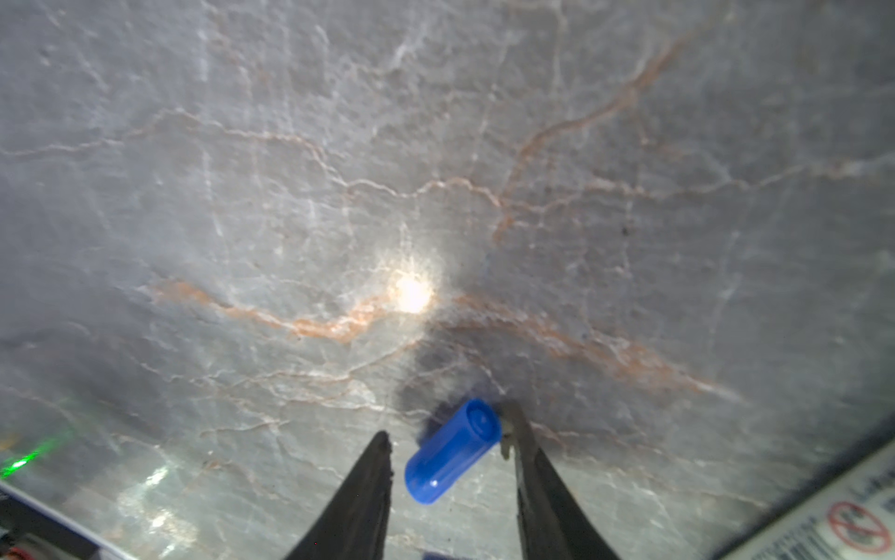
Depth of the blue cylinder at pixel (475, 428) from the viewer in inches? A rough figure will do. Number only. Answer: 3
